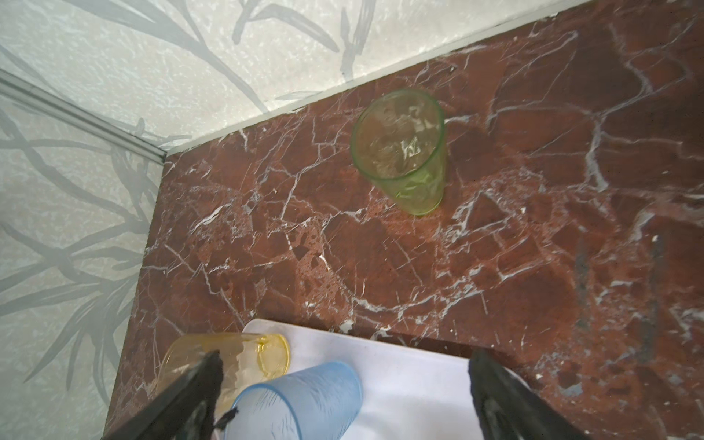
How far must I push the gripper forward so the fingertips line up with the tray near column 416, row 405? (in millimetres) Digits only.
98
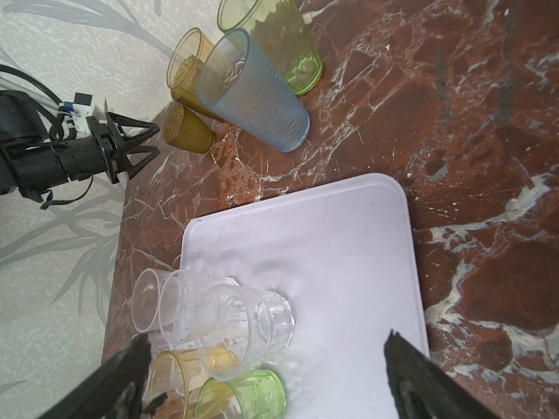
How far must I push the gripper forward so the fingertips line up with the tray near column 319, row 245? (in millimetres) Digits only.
178
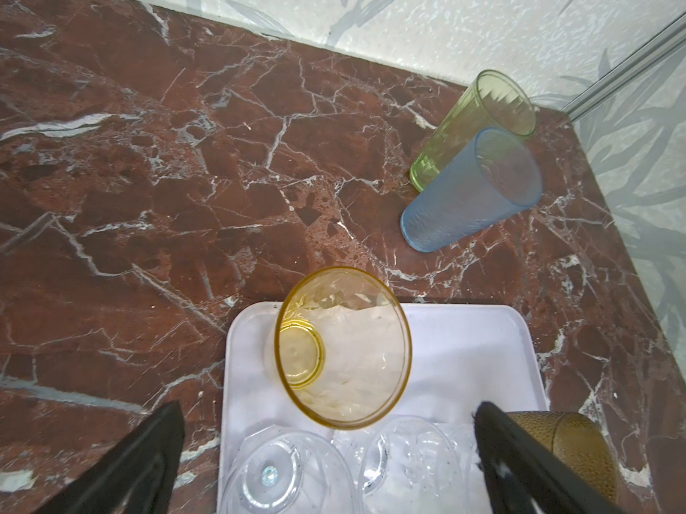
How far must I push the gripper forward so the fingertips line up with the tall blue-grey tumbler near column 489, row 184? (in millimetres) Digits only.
192
